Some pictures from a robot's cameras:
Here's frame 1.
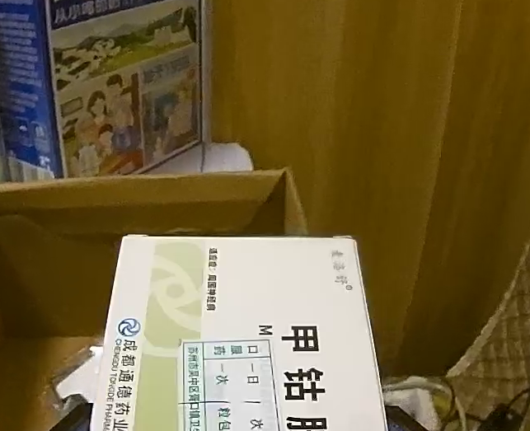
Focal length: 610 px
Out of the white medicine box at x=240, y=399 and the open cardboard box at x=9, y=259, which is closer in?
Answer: the white medicine box
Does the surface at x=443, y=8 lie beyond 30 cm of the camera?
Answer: yes
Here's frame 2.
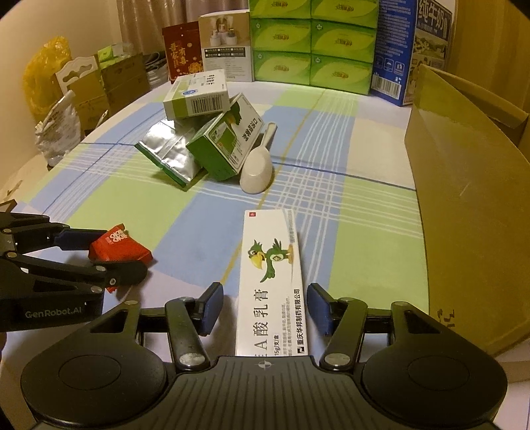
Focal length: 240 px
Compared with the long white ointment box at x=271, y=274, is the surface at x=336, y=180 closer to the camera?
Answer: no
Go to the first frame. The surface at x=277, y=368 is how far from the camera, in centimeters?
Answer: 13.2 cm
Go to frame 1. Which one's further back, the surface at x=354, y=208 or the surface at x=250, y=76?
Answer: the surface at x=354, y=208
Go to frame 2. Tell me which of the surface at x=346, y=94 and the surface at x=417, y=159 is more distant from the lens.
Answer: the surface at x=346, y=94
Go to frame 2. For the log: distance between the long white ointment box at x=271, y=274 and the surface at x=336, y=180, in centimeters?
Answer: 16.0 cm
